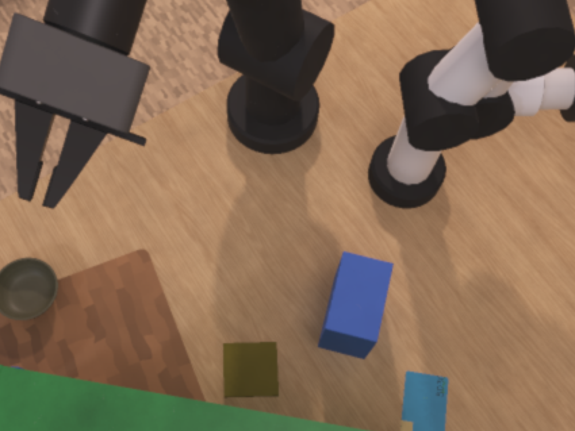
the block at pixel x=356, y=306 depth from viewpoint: 0.764 meters
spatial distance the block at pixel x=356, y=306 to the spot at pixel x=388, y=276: 0.055 meters
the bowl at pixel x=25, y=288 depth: 0.839 meters
